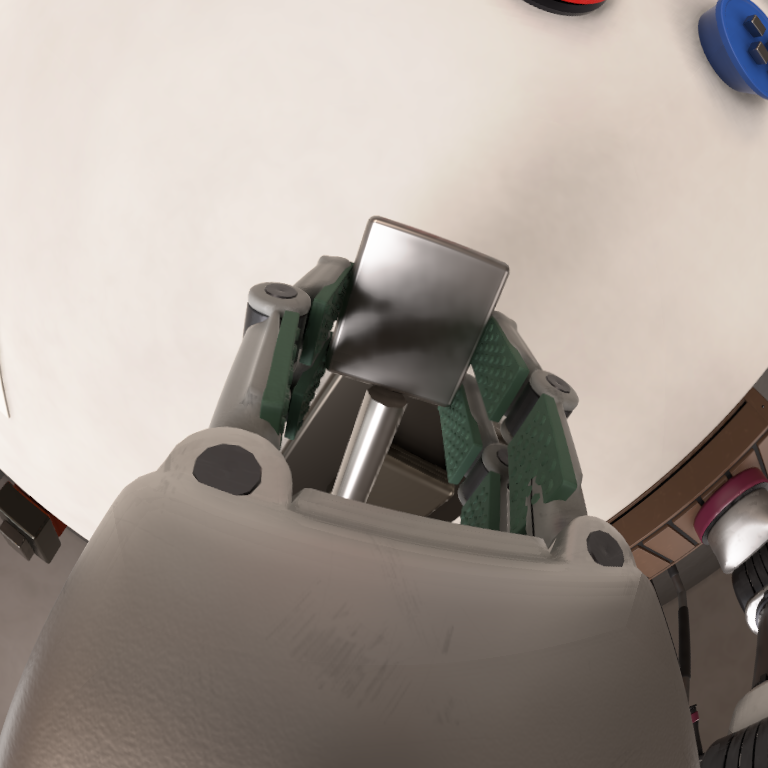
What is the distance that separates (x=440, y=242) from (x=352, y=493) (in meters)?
0.10

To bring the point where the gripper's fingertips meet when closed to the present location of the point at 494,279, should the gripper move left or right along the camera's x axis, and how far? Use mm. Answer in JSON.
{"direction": "right", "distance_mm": 32}

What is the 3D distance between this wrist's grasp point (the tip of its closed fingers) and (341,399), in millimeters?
221

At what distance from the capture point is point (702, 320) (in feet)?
0.93

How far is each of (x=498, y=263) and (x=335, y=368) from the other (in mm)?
69

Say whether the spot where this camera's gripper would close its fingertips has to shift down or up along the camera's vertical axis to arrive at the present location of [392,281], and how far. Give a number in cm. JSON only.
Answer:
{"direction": "up", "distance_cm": 2.6}

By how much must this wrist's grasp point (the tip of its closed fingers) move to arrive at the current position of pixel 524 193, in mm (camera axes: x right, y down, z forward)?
(110, -148, 121)

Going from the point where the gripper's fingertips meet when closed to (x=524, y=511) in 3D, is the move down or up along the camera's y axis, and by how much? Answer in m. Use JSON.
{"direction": "down", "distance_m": 0.035}

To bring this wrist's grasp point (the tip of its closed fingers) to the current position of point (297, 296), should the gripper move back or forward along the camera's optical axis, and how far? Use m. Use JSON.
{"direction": "back", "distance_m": 0.045}

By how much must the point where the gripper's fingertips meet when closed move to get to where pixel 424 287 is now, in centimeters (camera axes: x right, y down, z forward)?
(0.8, -2.4, -1.2)

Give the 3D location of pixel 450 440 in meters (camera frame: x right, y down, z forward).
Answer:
(0.025, 0.021, 0.132)

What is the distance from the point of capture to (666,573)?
227.7cm

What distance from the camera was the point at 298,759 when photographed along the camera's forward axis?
0.050 ft

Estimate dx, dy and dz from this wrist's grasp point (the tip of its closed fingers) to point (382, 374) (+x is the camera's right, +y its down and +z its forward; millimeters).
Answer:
(-6, 5, 3)

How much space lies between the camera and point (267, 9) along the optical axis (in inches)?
6.63

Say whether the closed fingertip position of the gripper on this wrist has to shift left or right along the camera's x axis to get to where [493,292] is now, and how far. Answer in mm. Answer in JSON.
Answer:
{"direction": "right", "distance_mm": 32}

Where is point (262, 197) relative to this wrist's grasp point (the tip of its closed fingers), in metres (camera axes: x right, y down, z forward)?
(-0.110, -0.151, 0.137)

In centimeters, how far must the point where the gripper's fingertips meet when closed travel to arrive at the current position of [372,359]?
1.0

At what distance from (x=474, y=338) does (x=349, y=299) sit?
0.05 meters

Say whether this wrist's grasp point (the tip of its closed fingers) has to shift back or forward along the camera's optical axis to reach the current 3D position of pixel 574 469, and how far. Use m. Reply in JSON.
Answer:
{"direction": "back", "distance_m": 0.066}
